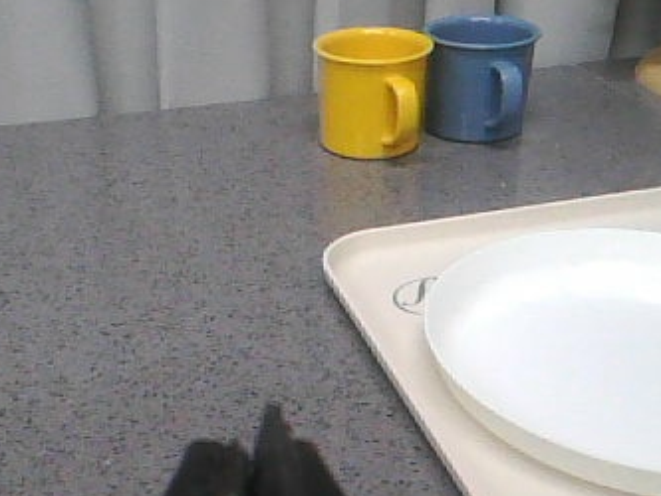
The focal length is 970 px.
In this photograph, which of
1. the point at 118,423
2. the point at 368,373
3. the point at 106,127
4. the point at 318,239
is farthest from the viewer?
the point at 106,127

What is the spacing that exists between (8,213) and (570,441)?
13.89 inches

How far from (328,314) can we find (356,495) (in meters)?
0.128

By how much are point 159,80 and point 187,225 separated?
212 mm

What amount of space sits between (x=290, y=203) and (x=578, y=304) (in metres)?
0.188

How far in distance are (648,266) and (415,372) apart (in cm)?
14.2

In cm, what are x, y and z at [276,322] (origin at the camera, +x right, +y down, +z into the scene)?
(-2.6, 3.6, 46.2)

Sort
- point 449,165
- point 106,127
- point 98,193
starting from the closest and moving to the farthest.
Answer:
point 98,193 → point 449,165 → point 106,127

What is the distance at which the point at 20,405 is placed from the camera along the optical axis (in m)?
0.399

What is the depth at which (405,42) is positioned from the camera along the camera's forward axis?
2.153 feet

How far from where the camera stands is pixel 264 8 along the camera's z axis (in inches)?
28.72

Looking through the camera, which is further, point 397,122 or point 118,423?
point 397,122

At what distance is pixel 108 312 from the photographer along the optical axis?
46.7 cm

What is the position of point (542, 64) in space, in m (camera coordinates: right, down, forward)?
(0.171, -0.148, 0.816)

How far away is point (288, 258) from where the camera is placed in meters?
0.520

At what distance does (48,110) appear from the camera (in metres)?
0.707

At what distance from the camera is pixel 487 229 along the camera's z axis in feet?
1.766

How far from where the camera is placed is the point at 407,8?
77.6cm

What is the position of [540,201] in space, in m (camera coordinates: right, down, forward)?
(0.123, -0.027, 0.588)

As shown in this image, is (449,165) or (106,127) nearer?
(449,165)

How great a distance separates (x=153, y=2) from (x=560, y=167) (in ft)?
1.015

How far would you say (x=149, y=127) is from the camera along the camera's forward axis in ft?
2.293
